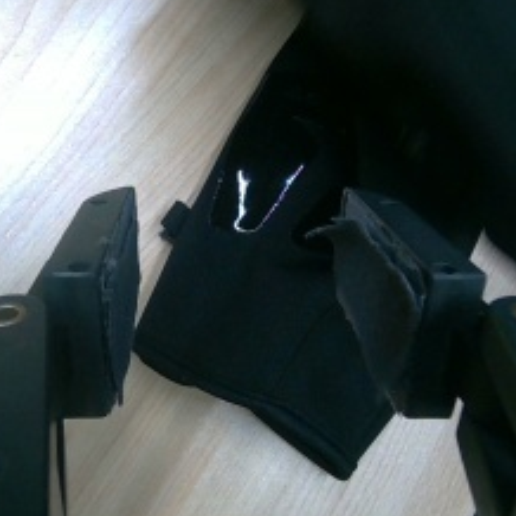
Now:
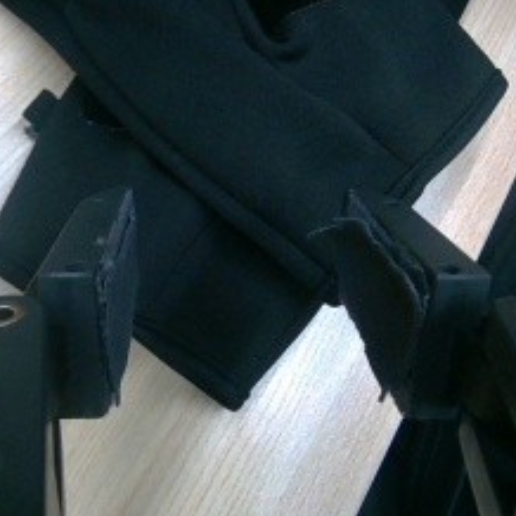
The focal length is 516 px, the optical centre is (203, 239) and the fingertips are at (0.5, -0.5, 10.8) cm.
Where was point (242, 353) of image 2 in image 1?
[350, 426]
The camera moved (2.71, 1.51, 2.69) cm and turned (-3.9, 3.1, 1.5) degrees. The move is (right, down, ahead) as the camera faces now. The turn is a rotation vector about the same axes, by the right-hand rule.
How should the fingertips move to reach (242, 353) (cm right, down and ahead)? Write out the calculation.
Match in image 1: (350, 426)
Lens distortion: small
Without the rotation = (350, 426) rotated by (3.9, -3.1, -1.5) degrees = (322, 382)
Disparity in x = 322 - 242 = 80 px
Pixels from centre = 322 - 203 = 119 px
Depth = (focal length × move right - pixels from centre × move ahead) / disparity = (516 × 2.71 - 119 × 2.69) / 80 = (1398.36 - 320.11) / 80 = 1078.25 / 80 = 13.5 cm
Right of the camera = (x - centre x) × depth / focal length = (242 - 203) × 13.5 / 516 = 1.0 cm
Down from the camera = (y - centre y) × depth / focal length = (353 - 239) × 13.5 / 516 = 3.0 cm
Offset = (right, down, depth) - fingertips = (1.0, 3.0, 13.5) - (0.5, -0.5, 10.8) = (0.5, 3.5, 2.7) cm
Would the fingertips close on that exact spot? no
